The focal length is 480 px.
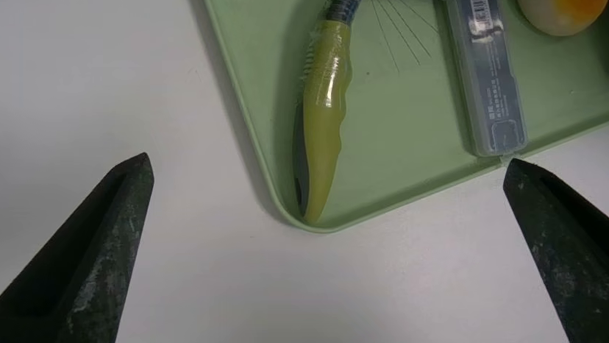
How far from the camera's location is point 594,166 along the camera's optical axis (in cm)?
35.6

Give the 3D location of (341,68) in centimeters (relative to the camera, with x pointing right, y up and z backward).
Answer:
(2.1, 5.9, -27.5)

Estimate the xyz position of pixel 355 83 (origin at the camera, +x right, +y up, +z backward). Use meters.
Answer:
(0.033, 0.056, -0.308)

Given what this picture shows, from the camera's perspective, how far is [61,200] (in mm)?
263

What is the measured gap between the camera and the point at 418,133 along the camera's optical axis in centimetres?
31.8

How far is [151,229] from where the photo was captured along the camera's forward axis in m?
0.275

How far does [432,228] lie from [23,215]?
0.251 meters

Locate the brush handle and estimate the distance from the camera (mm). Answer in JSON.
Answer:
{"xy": [324, 118], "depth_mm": 272}

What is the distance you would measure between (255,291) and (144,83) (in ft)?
0.463

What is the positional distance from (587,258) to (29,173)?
0.878 ft

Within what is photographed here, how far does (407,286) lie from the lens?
0.314 metres

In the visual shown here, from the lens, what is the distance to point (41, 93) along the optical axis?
0.263 meters

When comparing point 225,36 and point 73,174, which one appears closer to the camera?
point 73,174

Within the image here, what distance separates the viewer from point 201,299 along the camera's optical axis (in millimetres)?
280

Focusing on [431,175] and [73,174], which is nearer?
[73,174]

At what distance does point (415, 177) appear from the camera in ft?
1.036

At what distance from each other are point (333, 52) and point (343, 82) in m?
0.018

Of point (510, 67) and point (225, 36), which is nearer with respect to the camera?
point (225, 36)
